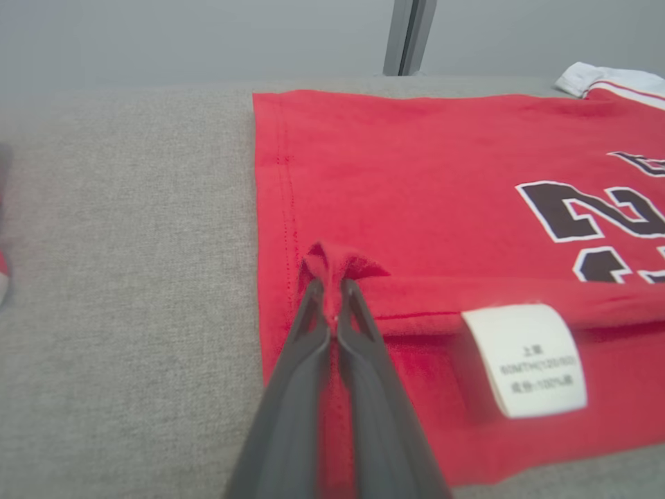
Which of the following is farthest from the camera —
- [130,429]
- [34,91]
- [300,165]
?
[34,91]

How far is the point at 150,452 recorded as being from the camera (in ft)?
0.334

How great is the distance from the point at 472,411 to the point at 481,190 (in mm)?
117

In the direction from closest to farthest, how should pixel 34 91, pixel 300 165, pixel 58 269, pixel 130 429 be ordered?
pixel 130 429 < pixel 58 269 < pixel 300 165 < pixel 34 91

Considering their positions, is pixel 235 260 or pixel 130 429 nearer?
pixel 130 429

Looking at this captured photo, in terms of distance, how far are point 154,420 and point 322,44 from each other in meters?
0.575

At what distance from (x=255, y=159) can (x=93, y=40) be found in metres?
0.488

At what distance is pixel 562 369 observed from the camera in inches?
3.30

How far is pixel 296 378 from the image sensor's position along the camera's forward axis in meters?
0.067

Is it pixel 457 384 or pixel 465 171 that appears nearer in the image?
pixel 457 384

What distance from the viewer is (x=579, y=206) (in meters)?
0.173

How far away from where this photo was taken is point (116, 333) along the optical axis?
125 millimetres

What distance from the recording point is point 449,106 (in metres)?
0.238

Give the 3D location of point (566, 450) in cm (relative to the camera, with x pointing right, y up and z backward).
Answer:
(7.7, -6.6, -10.4)

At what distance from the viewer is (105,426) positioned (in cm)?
10.6

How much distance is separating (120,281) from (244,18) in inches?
19.62

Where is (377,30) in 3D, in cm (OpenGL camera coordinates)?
(7.2, 34.3, -53.9)

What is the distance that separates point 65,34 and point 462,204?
596 mm

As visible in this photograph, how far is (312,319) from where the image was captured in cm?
8.6

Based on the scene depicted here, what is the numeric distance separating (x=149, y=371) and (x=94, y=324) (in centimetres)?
3.2

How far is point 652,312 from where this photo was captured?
11.7 centimetres

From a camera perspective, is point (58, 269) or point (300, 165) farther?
point (300, 165)

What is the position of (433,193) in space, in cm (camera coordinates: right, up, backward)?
(5.3, 2.9, -17.7)
